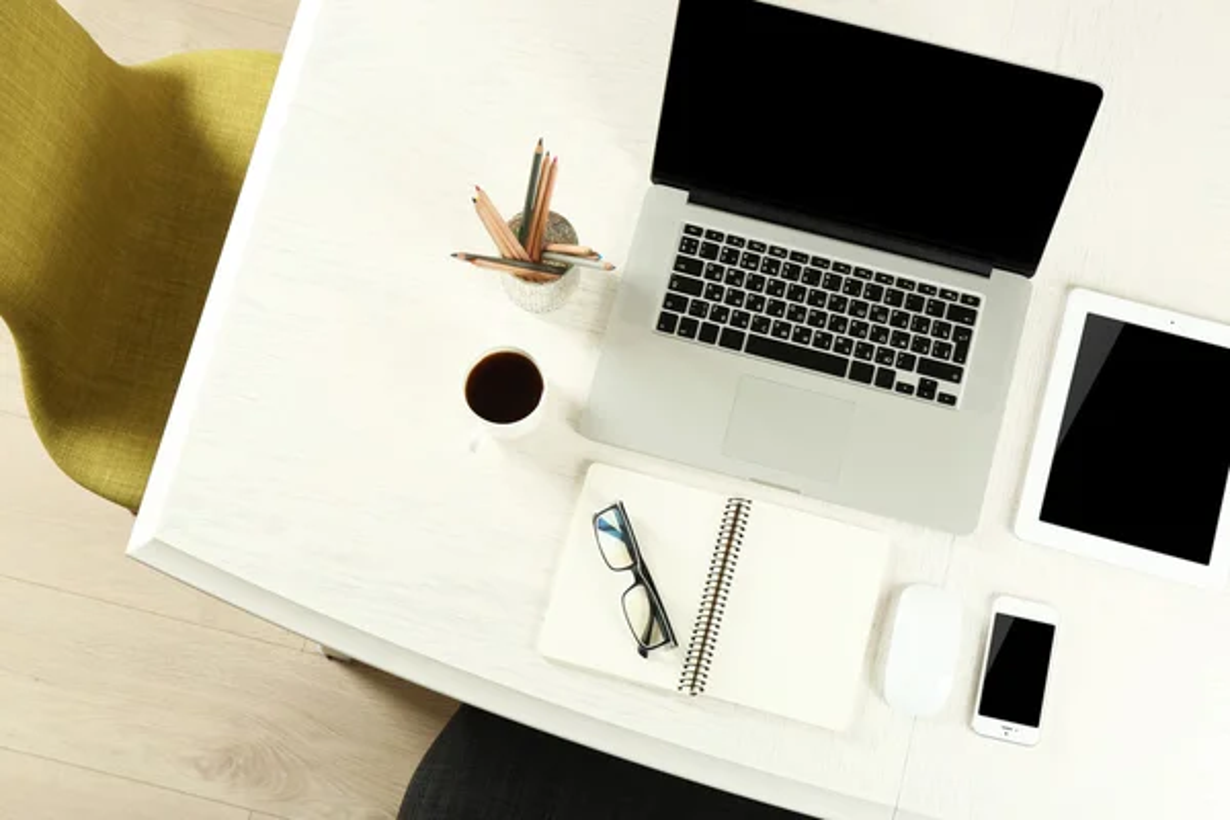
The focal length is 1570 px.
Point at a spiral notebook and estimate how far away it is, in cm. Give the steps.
Position in the image: (724, 597)
Edge pixels: (560, 560), (868, 630)
Apparent size = sqrt((868 - 560)^2 + (630 - 560)^2) = 316 px
Actual size: about 27.9 cm
Distance = focal length * actual size / apparent size = 1570 * 27.9 / 316 = 138.6 cm
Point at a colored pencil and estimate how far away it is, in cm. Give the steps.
Position in the image: (515, 263)
Edge pixels: (454, 255), (566, 271)
Apparent size = sqrt((566 - 454)^2 + (271 - 255)^2) = 113 px
Actual size: about 9.8 cm
Distance = focal length * actual size / apparent size = 1570 * 9.8 / 113 = 136.2 cm
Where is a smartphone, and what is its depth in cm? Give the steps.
Position in the image: (1015, 671)
Edge pixels: (1005, 739), (1026, 601)
Apparent size = sqrt((1026 - 1005)^2 + (739 - 601)^2) = 140 px
Actual size: about 12.1 cm
Distance = focal length * actual size / apparent size = 1570 * 12.1 / 140 = 135.7 cm
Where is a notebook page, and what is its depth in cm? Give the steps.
Position in the image: (800, 618)
Edge pixels: (782, 714), (818, 519)
Apparent size = sqrt((818 - 782)^2 + (714 - 519)^2) = 198 px
Actual size: about 17.6 cm
Distance = focal length * actual size / apparent size = 1570 * 17.6 / 198 = 139.6 cm
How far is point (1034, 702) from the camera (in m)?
1.368
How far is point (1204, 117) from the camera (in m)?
1.466
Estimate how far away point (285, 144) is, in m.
1.468
